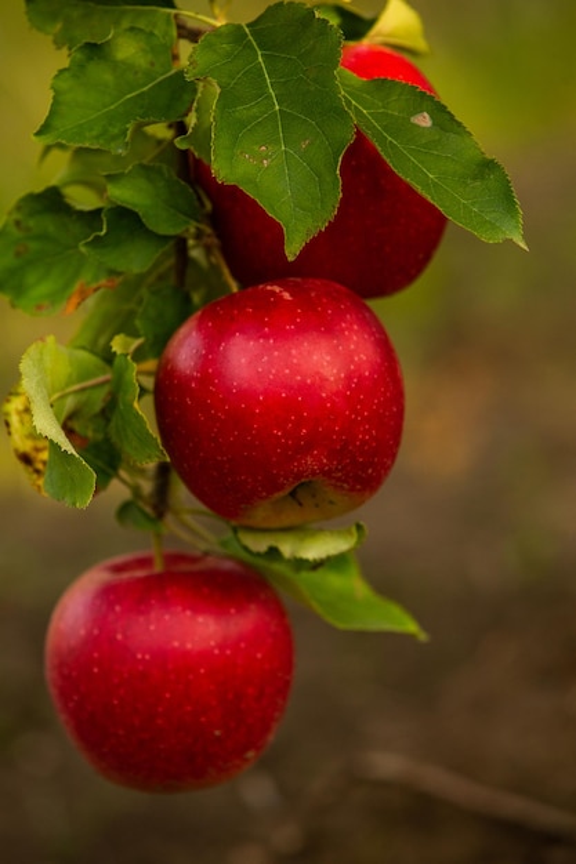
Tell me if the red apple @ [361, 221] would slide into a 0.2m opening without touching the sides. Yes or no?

Yes.

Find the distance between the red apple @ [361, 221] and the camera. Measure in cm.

57.0cm.

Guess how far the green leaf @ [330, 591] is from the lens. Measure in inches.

25.7in.

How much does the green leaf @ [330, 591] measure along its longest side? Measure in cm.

7.2cm.

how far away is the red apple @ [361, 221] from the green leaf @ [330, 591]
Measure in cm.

13.9cm.

